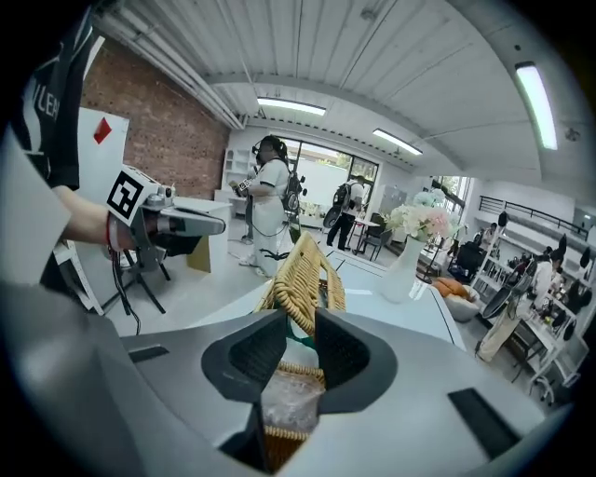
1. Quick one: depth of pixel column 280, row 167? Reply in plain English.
Pixel column 280, row 167 lies at roughly 120 centimetres from the camera.
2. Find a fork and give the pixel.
I don't see any fork in this image.
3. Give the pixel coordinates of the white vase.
column 405, row 271
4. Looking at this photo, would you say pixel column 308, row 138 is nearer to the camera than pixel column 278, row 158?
nope
